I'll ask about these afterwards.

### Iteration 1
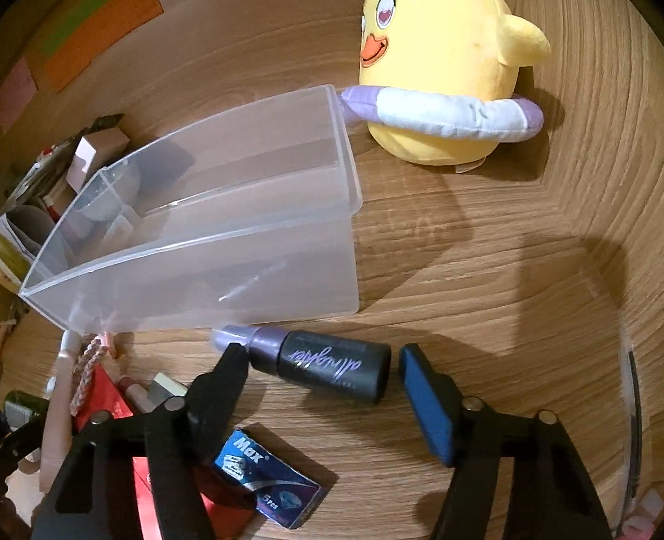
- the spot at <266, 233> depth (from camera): 8.8 centimetres.
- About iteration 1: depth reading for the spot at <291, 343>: 11.5 centimetres.
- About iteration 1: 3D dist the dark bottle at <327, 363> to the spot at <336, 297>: 3.3 centimetres.

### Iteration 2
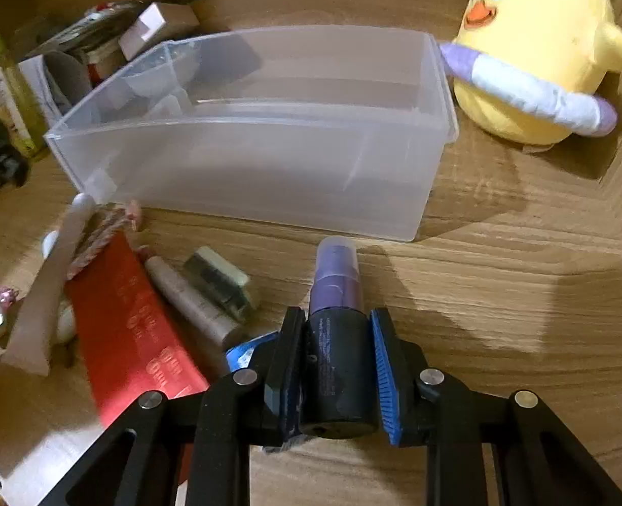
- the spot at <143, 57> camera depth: 21.8 centimetres.
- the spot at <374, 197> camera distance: 14.3 centimetres.

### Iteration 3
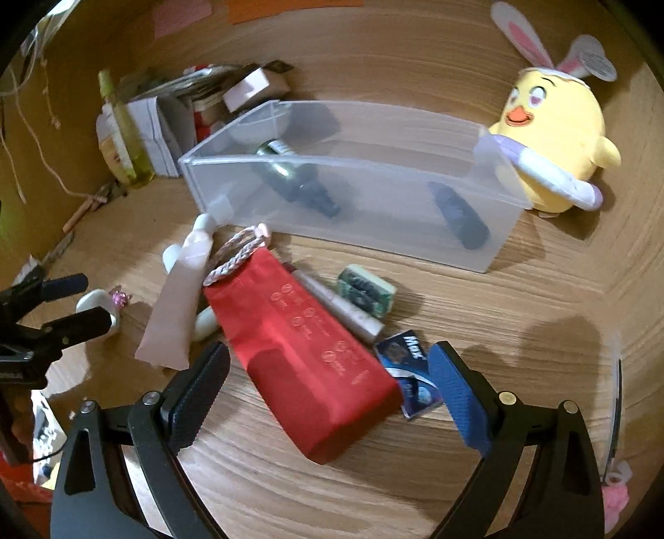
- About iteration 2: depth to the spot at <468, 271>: 15.1 centimetres.

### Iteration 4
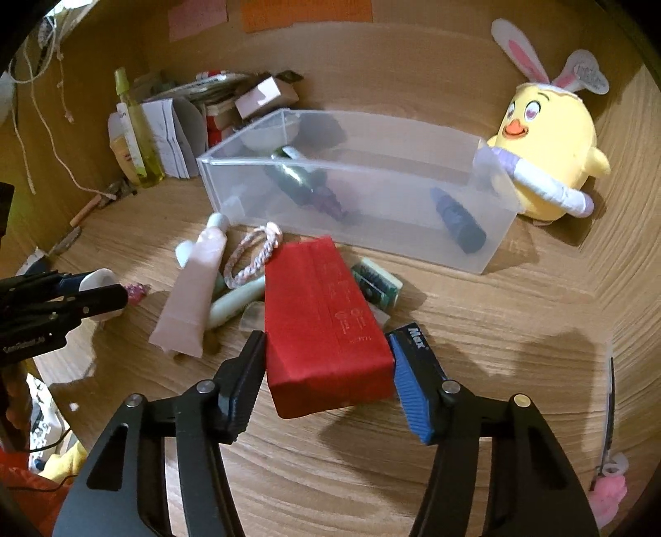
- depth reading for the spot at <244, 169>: 18.1 centimetres.
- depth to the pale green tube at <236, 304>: 16.6 centimetres.
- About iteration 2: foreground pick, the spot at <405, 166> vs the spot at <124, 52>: The spot at <405, 166>.

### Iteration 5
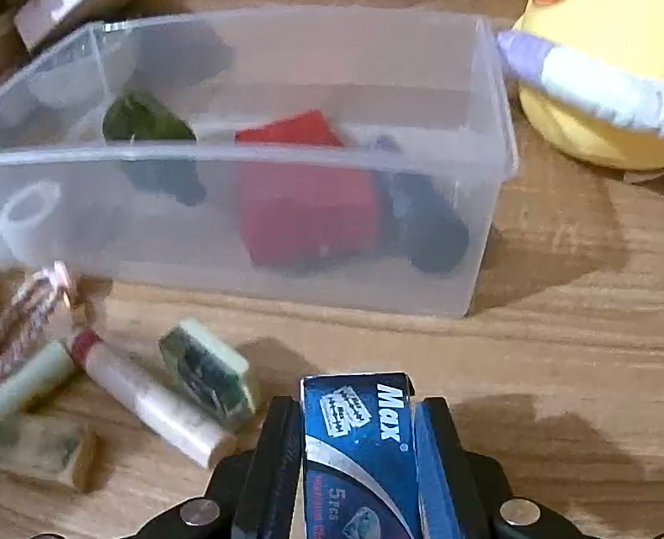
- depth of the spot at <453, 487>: 8.3 centimetres.

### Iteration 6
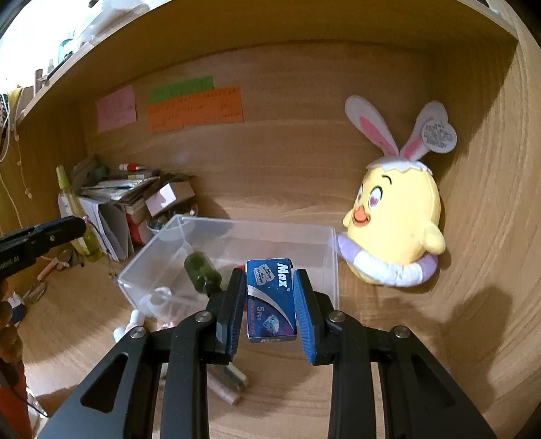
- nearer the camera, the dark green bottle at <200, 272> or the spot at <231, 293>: The spot at <231, 293>.
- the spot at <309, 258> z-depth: 33.2 centimetres.
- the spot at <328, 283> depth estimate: 24.9 centimetres.
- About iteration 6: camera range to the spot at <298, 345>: 22.0 centimetres.
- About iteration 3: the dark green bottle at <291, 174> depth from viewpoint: 15.8 centimetres.
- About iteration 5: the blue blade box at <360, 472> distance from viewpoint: 11.2 centimetres.
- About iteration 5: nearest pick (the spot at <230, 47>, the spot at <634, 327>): The spot at <634, 327>.
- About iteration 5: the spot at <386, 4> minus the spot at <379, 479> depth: 23.7 centimetres.
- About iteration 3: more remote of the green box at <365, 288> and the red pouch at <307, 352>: The green box.
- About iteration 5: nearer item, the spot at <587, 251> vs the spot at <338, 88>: The spot at <587, 251>.
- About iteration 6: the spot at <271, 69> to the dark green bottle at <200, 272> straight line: 32.4 centimetres.
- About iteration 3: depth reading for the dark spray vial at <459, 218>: 14.4 centimetres.
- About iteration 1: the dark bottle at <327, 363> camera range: 10.7 centimetres.
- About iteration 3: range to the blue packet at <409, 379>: 12.7 centimetres.
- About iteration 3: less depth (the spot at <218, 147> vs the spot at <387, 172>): The spot at <387, 172>.
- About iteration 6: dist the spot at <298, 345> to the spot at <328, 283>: 8.4 centimetres.
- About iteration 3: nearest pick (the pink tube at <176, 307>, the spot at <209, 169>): The pink tube at <176, 307>.
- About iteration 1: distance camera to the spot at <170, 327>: 15.1 centimetres.
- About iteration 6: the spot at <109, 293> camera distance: 28.4 centimetres.
